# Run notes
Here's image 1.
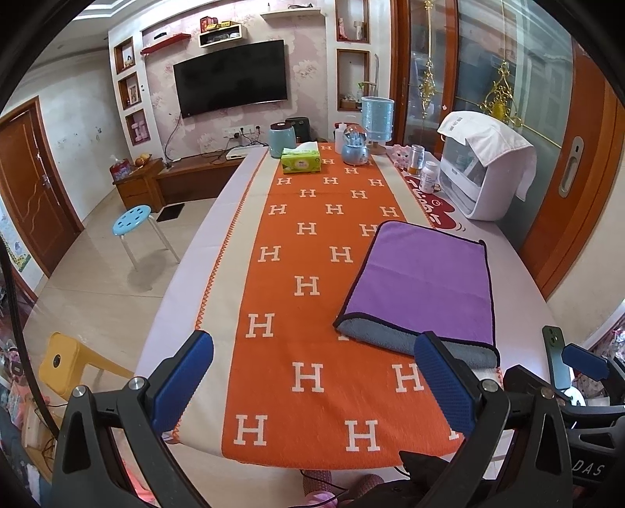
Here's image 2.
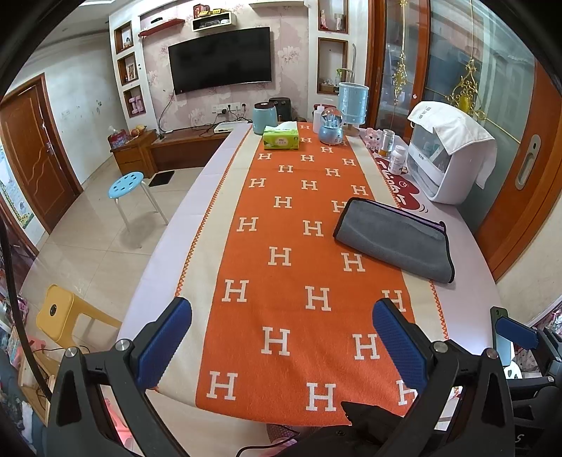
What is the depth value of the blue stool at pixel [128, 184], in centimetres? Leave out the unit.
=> 122.3
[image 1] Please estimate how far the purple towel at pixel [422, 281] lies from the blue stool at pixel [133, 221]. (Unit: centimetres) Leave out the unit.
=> 157.0
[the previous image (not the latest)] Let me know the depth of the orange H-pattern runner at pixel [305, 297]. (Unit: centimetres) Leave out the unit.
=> 42.8
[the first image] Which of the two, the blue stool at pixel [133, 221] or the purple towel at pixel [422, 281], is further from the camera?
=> blue stool
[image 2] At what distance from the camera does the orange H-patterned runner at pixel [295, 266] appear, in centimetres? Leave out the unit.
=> 42.1
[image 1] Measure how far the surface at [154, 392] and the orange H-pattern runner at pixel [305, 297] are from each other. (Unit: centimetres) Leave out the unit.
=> 37.0
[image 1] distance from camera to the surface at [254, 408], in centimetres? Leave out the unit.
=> 28.9
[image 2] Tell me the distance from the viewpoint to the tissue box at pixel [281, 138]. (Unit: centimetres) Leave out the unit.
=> 74.4
